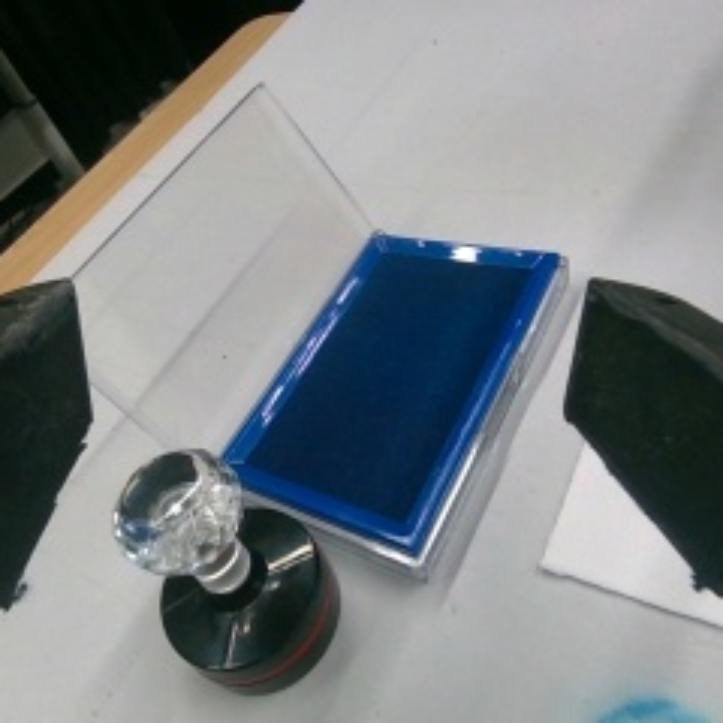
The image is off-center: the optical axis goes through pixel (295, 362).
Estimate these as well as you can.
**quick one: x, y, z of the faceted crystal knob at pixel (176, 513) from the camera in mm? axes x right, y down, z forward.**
[-29, 37, 160]

